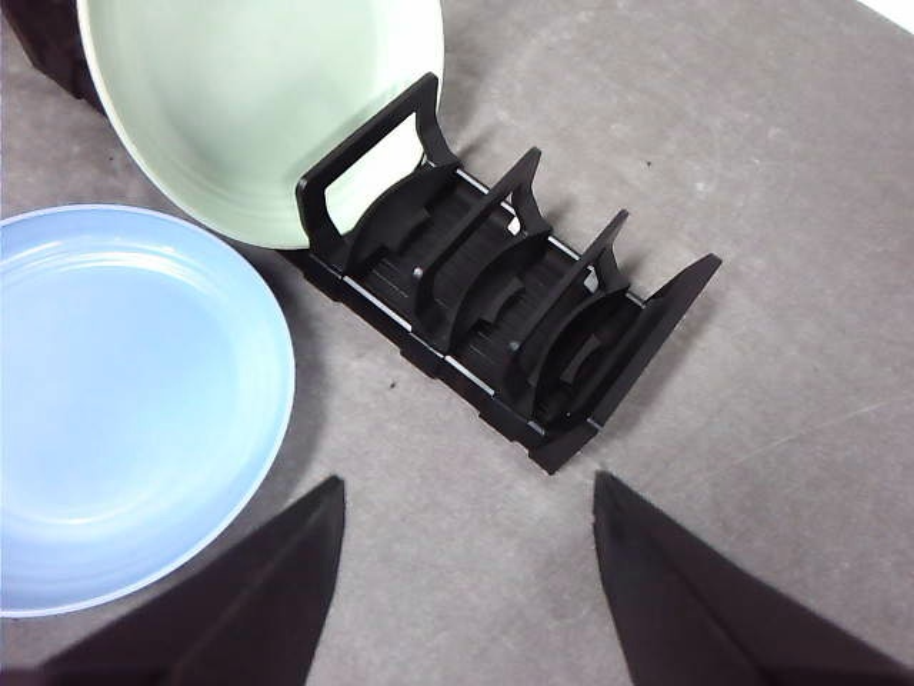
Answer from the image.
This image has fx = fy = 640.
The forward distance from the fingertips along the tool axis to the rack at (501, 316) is 24.4 centimetres.
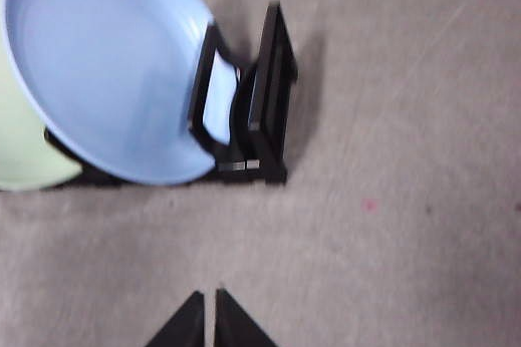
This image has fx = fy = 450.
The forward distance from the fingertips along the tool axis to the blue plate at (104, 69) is 24.9 centimetres.
